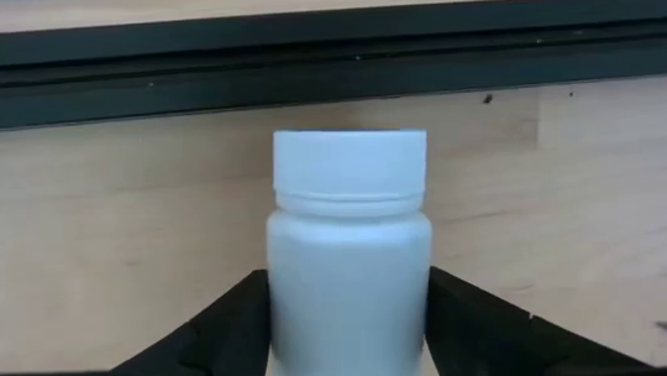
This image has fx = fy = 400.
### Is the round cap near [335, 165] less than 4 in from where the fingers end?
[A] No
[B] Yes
[B] Yes

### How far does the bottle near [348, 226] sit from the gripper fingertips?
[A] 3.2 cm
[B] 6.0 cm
[A] 3.2 cm

